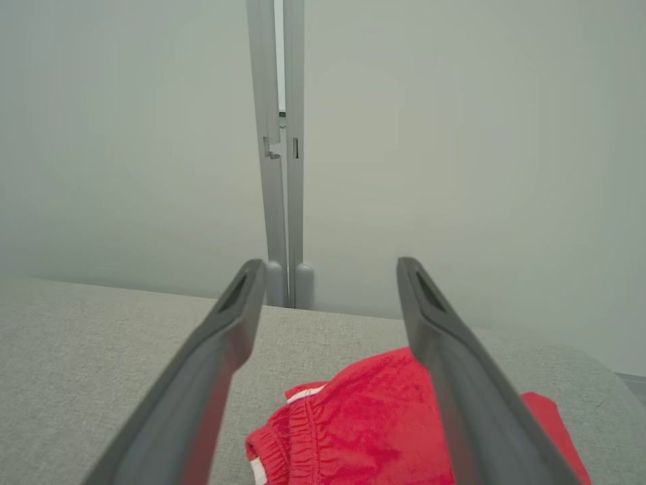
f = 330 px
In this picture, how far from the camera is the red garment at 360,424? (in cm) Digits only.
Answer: 24.4
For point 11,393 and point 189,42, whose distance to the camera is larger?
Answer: point 189,42
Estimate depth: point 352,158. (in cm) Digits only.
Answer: 55.6
